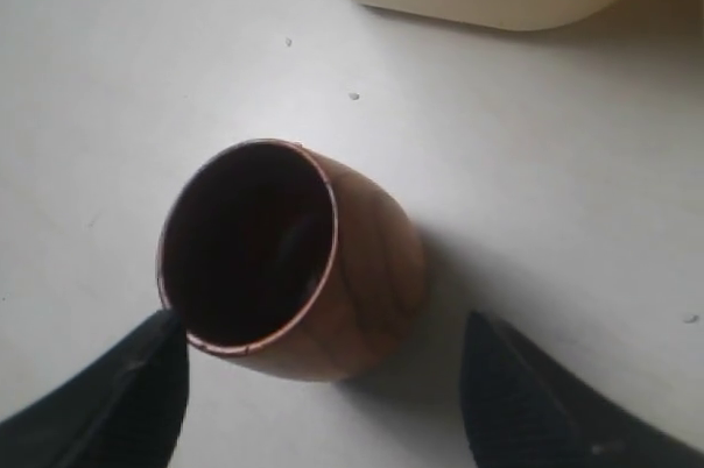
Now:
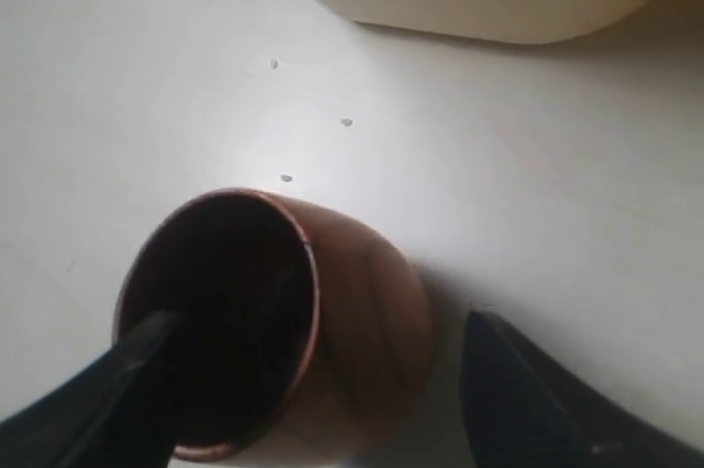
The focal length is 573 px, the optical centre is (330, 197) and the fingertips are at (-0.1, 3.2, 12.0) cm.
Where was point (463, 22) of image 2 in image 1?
[462, 8]
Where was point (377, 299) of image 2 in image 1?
[383, 236]
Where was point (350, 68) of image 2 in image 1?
[358, 47]
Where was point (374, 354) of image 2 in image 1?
[379, 280]
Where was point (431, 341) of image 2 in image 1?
[425, 283]
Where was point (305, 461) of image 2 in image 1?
[317, 367]
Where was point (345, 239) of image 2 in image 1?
[359, 184]
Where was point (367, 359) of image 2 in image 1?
[373, 283]
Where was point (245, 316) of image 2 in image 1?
[262, 259]
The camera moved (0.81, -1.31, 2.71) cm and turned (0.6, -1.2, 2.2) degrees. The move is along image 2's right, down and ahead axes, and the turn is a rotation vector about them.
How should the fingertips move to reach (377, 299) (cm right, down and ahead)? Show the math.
In image 1: (383, 236)
Lens distortion: small
Corrected for the turn = (383, 236) rotated by (-0.6, 1.2, -2.2) degrees = (397, 240)
Disparity in y = 240 − 299 = -59 px
Pixels from centre = 240 − 197 = 43 px
Depth = (focal length × move down − pixels from centre × move ahead) / disparity = (573 × (-1.31) − 43 × 2.71) / (-59) = (-750.63 − 116.53) / (-59) = -867.16 / (-59) = 14.7 cm
Right of the camera = (x − centre x) × depth / focal length = (377 − 330) × 14.7 / 573 = 1.2 cm
Down from the camera = (y − centre y) × depth / focal length = (299 − 197) × 14.7 / 573 = 2.6 cm
From the fingertips = (right, down, depth) − fingertips = (1.2, 2.6, 14.7) − (-0.1, 3.2, 12.0) = (1.3, -0.6, 2.7) cm
Would the fingertips close on that exact spot? no
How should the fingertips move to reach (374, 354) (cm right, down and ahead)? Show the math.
In image 1: (379, 280)
Lens distortion: small
Corrected for the turn = (379, 280) rotated by (-0.6, 1.2, -2.2) degrees = (394, 284)
Disparity in y = 284 − 354 = -70 px
Pixels from centre = 284 − 197 = 87 px
Depth = (focal length × move down − pixels from centre × move ahead) / disparity = (573 × (-1.31) − 87 × 2.71) / (-70) = (-750.63 − 235.77) / (-70) = -986.4 / (-70) = 14.1 cm
Right of the camera = (x − centre x) × depth / focal length = (374 − 330) × 14.1 / 573 = 1.1 cm
Down from the camera = (y − centre y) × depth / focal length = (354 − 197) × 14.1 / 573 = 3.9 cm
From the fingertips = (right, down, depth) − fingertips = (1.1, 3.9, 14.1) − (-0.1, 3.2, 12.0) = (1.2, 0.7, 2.1) cm
Would the fingertips close on that exact spot? no
